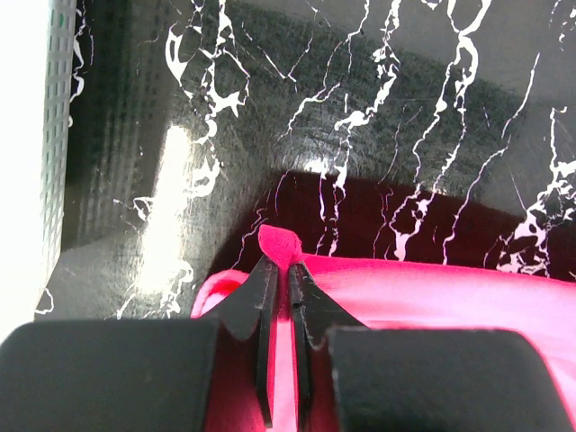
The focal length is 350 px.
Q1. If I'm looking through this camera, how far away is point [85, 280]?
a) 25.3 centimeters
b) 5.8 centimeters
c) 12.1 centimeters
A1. a)

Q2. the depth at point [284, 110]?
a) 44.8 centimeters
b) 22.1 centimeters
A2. b)

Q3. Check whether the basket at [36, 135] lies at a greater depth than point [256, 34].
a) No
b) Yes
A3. a)

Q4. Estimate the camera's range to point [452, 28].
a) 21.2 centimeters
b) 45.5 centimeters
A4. a)

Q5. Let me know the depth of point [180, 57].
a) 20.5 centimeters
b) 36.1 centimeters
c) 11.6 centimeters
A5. a)

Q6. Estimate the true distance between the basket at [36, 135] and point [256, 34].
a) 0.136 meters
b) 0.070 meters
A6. a)

